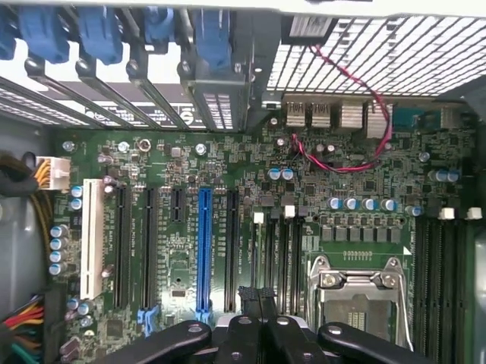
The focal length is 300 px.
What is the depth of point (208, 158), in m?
0.229
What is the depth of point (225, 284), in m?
0.226
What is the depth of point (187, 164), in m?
0.229
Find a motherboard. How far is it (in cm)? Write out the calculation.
Pixel: (201, 215)
Endpoints: (53, 239), (461, 232)
Span in pixels = sqrt((461 - 53)**2 + (239 - 232)**2) = 408 px
Actual span ~ 30.7 cm
Depth = focal length * actual span / span in pixels = 300 * 30.7 / 408 = 22.6 cm
